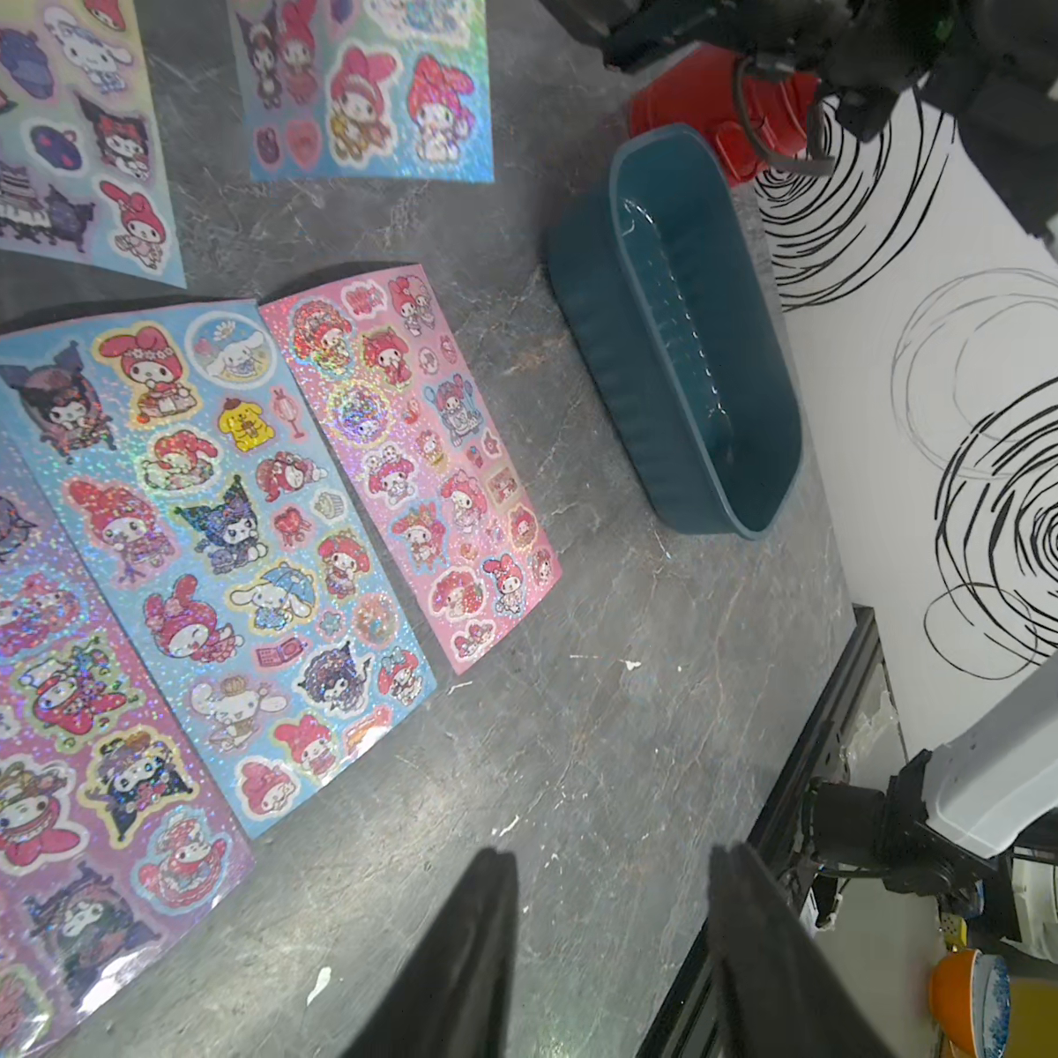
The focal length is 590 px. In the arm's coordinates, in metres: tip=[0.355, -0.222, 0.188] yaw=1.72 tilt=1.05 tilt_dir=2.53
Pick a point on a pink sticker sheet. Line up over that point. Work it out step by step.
Pink sticker sheet: at (366, 339)
Going straight down, the gripper lands at: (220, 765)
Error right in the picture ≈ 0.035 m
Error up in the picture ≈ 0.163 m
Picture right, in the arm's axes = (cos(yaw), sin(yaw)) = (cos(1.72), sin(1.72)) = (-0.149, 0.989)
Picture up, in the arm's axes = (-sin(yaw), cos(yaw)) = (-0.989, -0.149)
Move = error right · picture right + error up · picture up = 0.035 · (-0.149, 0.989) + 0.163 · (-0.989, -0.149) = (-0.166, 0.010) m
Target = tip + move = (0.355, -0.222) + (-0.166, 0.010) = (0.189, -0.212) m
Distance to move = √((-0.166)² + 0.010²) = 0.166 m
Lined up to begin with (within 0.02 m)? 0.166 ≥ 0.02, so no
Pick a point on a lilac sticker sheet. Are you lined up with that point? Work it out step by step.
Lilac sticker sheet: at (8, 839)
Going straight down, the gripper lands at: (220, 765)
Error right in the picture ≈ -0.051 m
Error up in the picture ≈ -0.012 m
Picture right, in the arm's axes = (cos(yaw), sin(yaw)) = (cos(1.72), sin(1.72)) = (-0.149, 0.989)
Picture up, in the arm's axes = (-sin(yaw), cos(yaw)) = (-0.989, -0.149)
Move = error right · picture right + error up · picture up = -0.051 · (-0.149, 0.989) + (-0.012) · (-0.989, -0.149) = (0.019, -0.049) m
Target = tip + move = (0.355, -0.222) + (0.019, -0.049) = (0.374, -0.271) m
Distance to move = √(0.019² + (-0.049)²) = 0.053 m
Lined up (within 0.02 m)? 0.053 ≥ 0.02, so no
